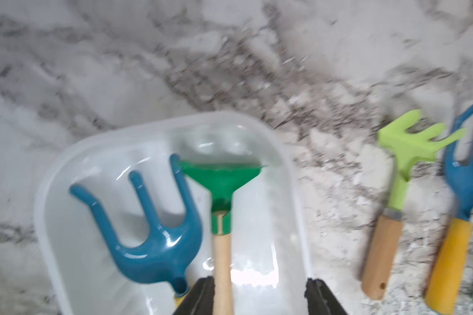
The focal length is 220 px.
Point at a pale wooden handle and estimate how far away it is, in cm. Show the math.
Position in the image: (382, 252)
Endpoints: (369, 298), (391, 218)
Span in pixels = sqrt((391 - 369)**2 + (298 - 218)**2) = 83 px
Actual span ~ 8.0 cm
Depth = focal length * actual span / span in pixels = 220 * 8.0 / 83 = 21.2 cm
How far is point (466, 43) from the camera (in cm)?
24.2
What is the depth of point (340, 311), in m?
0.073
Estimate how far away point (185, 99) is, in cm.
19.7
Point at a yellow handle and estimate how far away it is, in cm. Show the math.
Position in the image: (442, 292)
Endpoints: (437, 311), (461, 219)
Span in pixels = sqrt((461 - 437)**2 + (311 - 219)**2) = 95 px
Actual span ~ 10.1 cm
Depth = focal length * actual span / span in pixels = 220 * 10.1 / 95 = 23.4 cm
